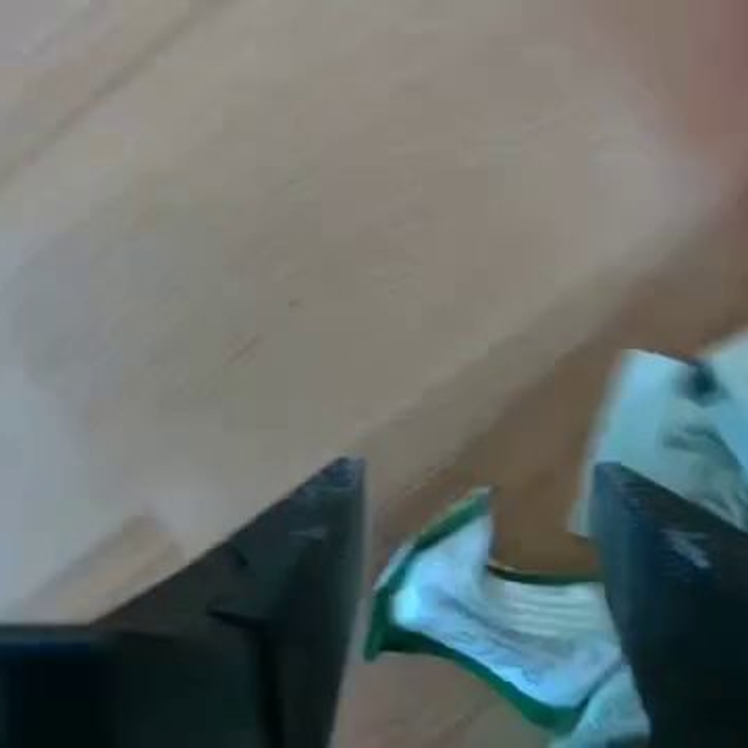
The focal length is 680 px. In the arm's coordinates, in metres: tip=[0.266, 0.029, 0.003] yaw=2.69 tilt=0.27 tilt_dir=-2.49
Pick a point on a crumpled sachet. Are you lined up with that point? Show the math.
Crumpled sachet: at (472, 622)
Going straight down, the gripper lands at: (477, 482)
Error right in the image: about -0.002 m
Error up in the image: about -0.023 m
Image right, in the arm's axes = (cos(yaw), sin(yaw)) = (cos(2.69), sin(2.69)) = (-0.900, 0.436)
Image up, in the arm's axes = (-sin(yaw), cos(yaw)) = (-0.436, -0.900)
Move = error right * image right + error up * image up = -0.002 * (-0.900, 0.436) + (-0.023) * (-0.436, -0.900) = (0.012, 0.020) m
New position = tip + move = (0.266, 0.029) + (0.012, 0.020) = (0.278, 0.049) m
Length of the move = sqrt(0.012^2 + 0.020^2) = 0.023 m
Lined up (within 0.02 m)? 0.023 >= 0.02, so no
